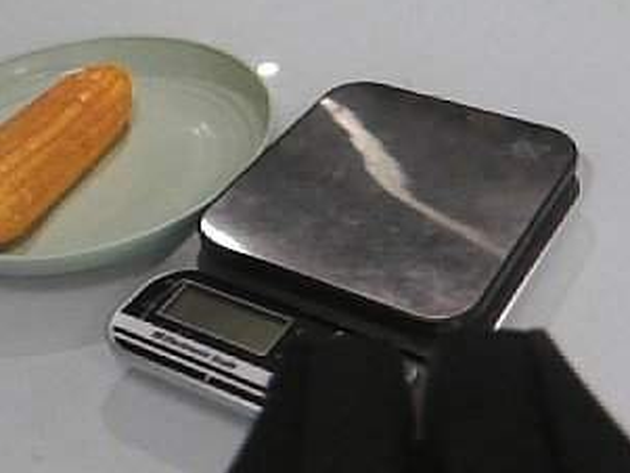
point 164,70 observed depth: 606 mm
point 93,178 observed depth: 543 mm
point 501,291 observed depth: 419 mm
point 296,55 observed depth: 639 mm
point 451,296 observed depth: 409 mm
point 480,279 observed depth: 414 mm
